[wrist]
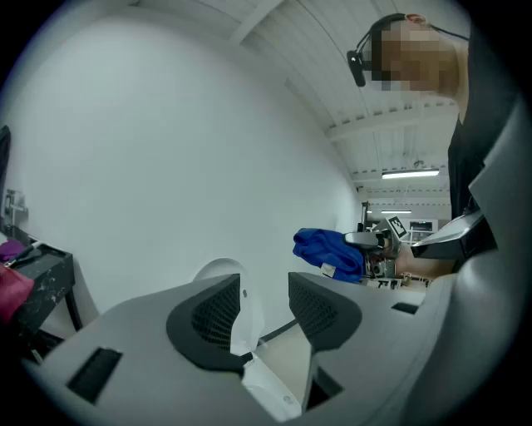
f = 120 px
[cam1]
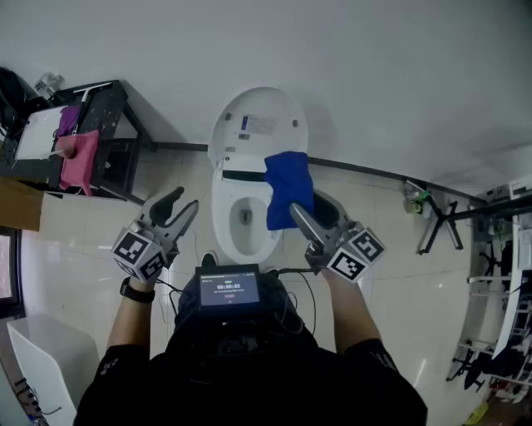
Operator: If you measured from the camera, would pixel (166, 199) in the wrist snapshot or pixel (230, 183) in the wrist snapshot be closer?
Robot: pixel (166, 199) in the wrist snapshot
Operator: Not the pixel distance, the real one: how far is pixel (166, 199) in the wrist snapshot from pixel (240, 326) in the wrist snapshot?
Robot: 687 mm
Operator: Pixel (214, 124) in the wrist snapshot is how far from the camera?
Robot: 583 mm
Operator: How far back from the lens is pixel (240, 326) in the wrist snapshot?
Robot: 487 mm
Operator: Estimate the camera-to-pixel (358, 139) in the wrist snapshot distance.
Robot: 1599 mm
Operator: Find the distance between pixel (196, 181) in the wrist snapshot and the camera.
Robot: 535 mm
